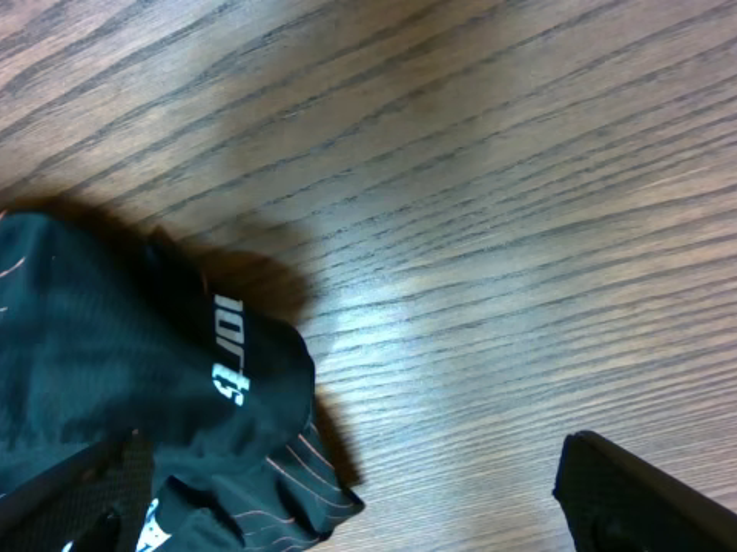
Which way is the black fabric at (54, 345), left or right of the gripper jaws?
left
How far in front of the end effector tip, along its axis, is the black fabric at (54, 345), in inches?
about 1.8 in
